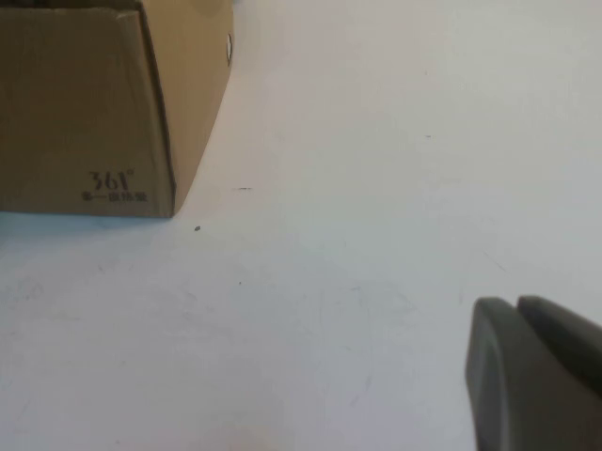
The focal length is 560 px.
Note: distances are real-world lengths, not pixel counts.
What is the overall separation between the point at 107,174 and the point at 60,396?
0.408 feet

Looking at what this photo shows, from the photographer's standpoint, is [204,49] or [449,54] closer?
[204,49]

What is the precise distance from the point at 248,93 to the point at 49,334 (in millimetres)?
262

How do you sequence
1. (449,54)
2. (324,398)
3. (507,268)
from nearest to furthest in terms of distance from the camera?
(324,398), (507,268), (449,54)

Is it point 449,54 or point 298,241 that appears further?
point 449,54

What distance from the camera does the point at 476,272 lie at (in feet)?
1.014

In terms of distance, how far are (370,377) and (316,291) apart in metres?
0.057

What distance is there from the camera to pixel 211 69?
400 millimetres

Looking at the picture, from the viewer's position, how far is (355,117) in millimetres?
435

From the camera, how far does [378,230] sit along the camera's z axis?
335 mm

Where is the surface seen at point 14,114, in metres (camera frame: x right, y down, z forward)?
(-0.144, -0.061, 0.295)

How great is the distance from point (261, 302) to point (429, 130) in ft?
0.681

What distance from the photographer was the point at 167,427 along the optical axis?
0.240 metres

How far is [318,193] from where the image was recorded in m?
0.363

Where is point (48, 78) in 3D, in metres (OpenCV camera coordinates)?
(-0.120, -0.075, 0.279)

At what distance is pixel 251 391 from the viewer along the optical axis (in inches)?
9.95

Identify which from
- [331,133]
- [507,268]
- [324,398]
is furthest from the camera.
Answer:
[331,133]

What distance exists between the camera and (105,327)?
280 millimetres

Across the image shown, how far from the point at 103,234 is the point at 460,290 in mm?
204

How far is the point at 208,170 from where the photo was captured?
0.381 metres

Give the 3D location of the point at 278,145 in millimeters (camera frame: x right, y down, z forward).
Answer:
(-10, -63, 406)

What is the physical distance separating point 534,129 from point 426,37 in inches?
7.01
